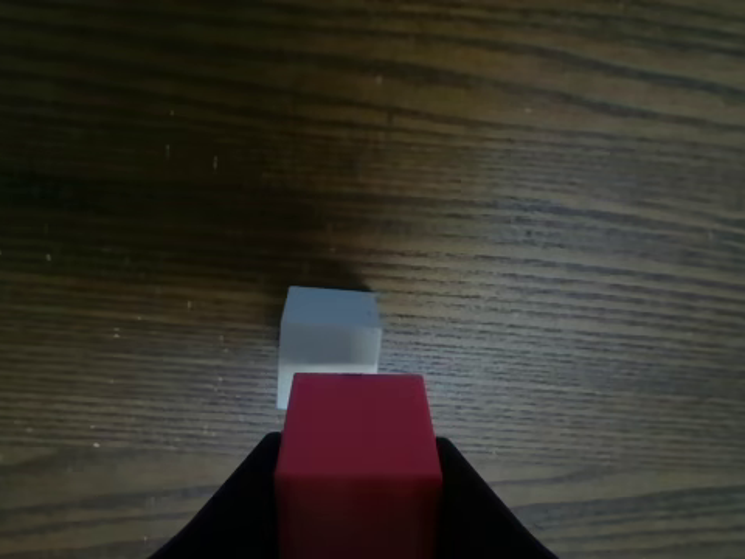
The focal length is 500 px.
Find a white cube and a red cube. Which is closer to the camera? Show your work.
White cube: pixel (328, 329), depth ≈ 12.9 cm
Red cube: pixel (356, 447), depth ≈ 8.1 cm
Comparison: 8.1 < 12.9
Closer: red cube
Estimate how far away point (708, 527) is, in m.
0.187
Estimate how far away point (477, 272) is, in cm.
15.0
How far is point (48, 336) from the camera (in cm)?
15.1
